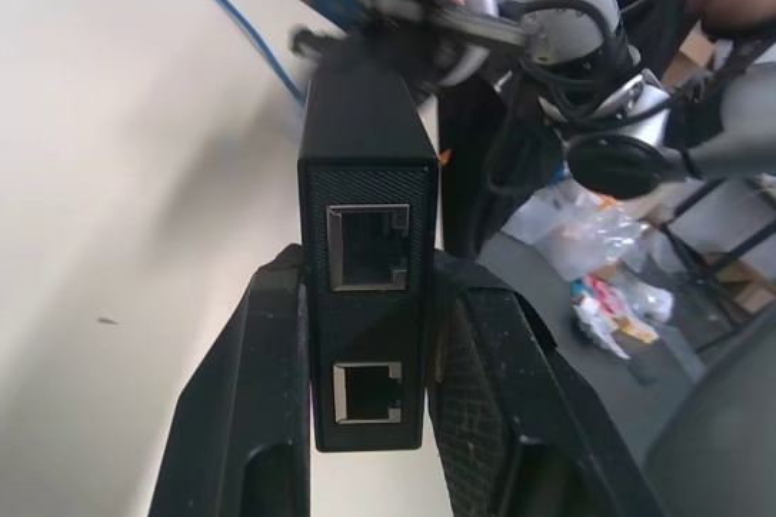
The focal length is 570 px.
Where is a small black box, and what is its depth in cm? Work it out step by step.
Position in the image: (367, 167)
Opposite edges: (303, 247), (433, 247)
Size in the image = 433 - 303 = 130 px
True size ≈ 1.9 cm
Depth = focal length × true size / size in the image = 570 × 1.9 / 130 = 8.3 cm
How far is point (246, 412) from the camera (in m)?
0.060
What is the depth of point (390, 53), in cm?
25.2
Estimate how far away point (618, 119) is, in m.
0.358
